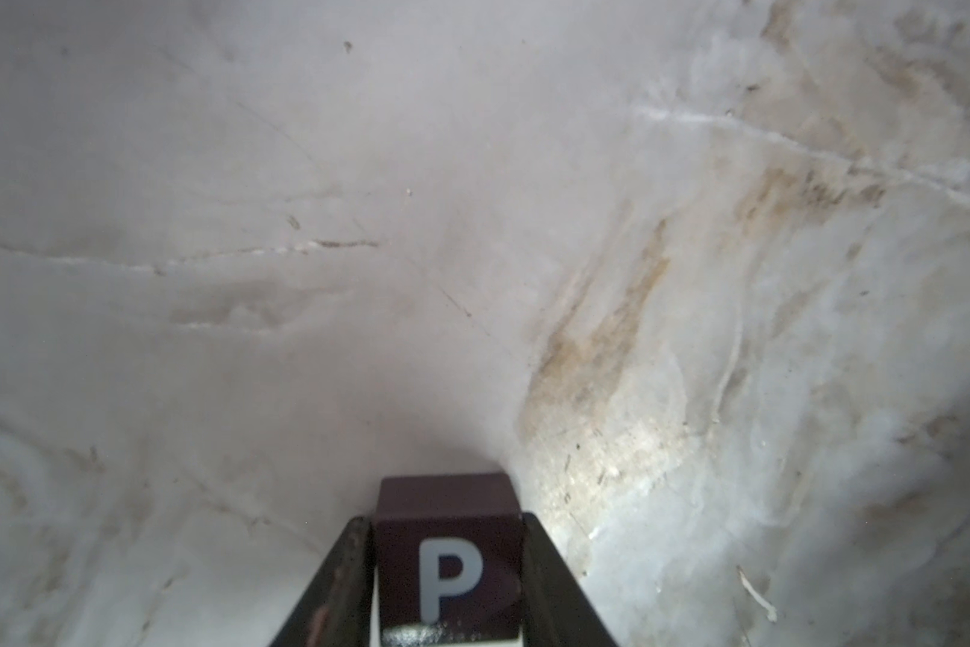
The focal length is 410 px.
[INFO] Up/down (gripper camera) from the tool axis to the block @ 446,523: up
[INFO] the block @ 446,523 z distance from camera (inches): 3.2
